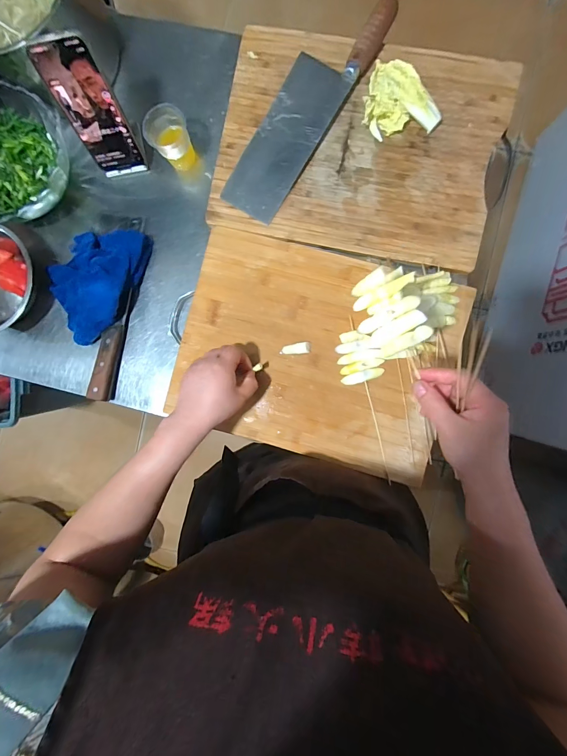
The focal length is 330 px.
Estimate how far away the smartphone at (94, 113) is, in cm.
44.7
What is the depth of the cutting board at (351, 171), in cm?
46.5
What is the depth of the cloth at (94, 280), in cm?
50.0
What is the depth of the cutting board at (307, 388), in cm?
47.3
